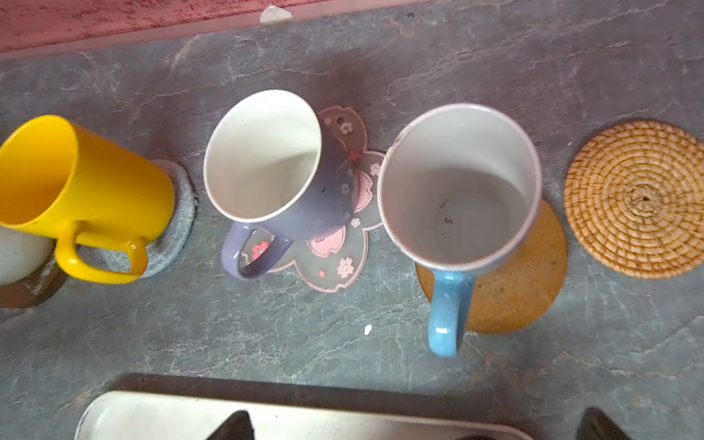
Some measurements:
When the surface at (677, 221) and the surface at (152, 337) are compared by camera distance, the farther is the surface at (152, 337).
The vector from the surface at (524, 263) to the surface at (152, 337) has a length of 326 millimeters.
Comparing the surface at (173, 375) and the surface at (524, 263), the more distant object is the surface at (173, 375).
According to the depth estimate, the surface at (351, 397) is 298 millimeters from the camera.
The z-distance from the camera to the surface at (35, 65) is 531 millimeters.
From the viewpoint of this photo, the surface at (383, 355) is 296 millimeters away.
